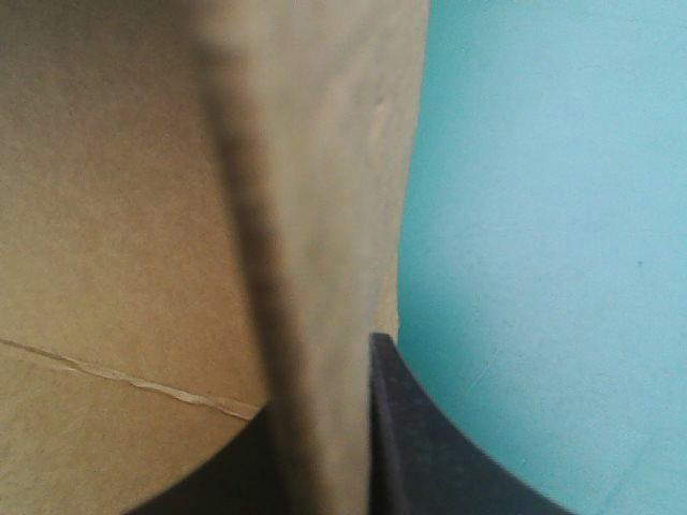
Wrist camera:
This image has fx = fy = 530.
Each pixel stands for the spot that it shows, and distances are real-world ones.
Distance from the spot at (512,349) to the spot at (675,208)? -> roughly 5 inches
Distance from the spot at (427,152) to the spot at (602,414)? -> roughly 7 inches
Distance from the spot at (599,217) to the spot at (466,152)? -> roughly 4 inches
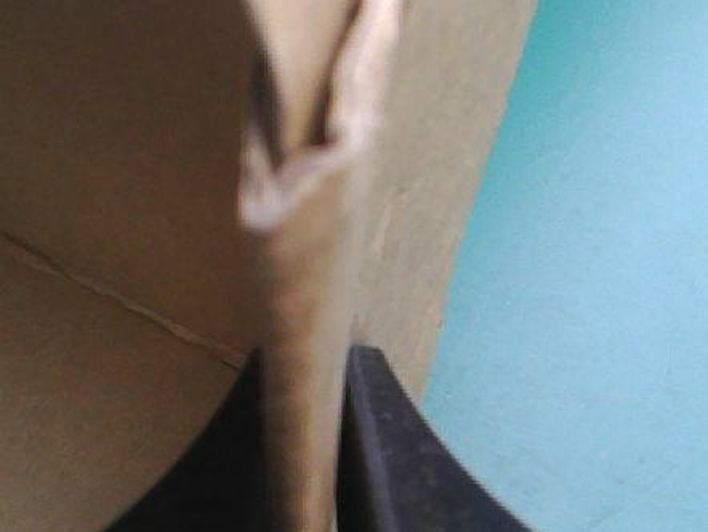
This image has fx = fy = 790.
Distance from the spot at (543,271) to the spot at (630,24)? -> roughly 5 inches
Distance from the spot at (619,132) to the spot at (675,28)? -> roughly 3 inches
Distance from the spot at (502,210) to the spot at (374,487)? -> roughly 9 inches
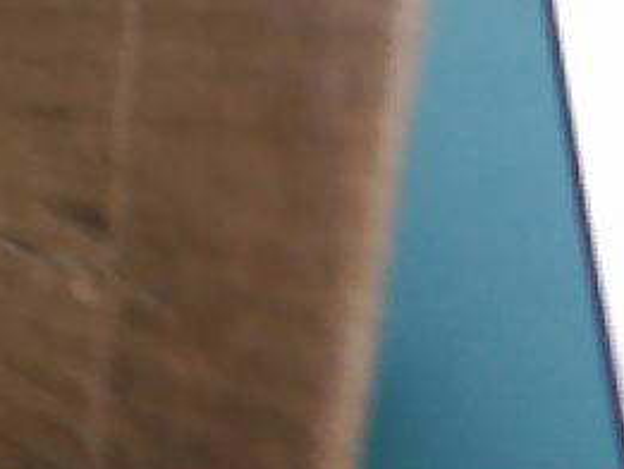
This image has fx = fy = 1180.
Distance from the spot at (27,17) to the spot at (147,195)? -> roughly 1 inch
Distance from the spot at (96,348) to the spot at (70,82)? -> roughly 1 inch
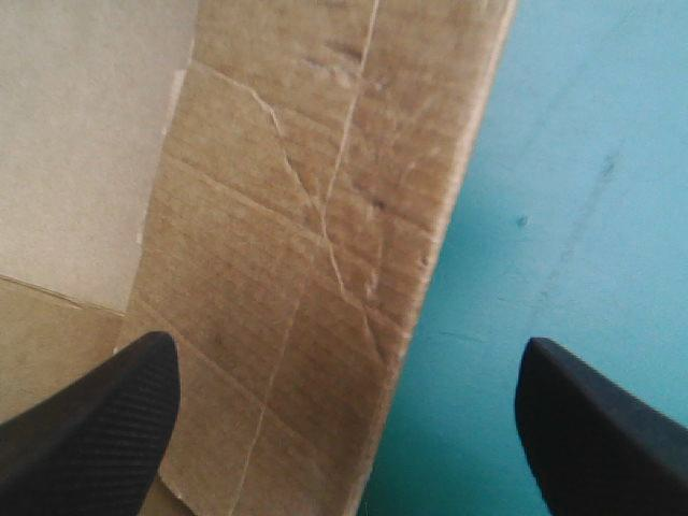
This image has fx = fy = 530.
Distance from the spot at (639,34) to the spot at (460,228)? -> roughly 4 inches
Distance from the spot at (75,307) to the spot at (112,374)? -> roughly 6 inches
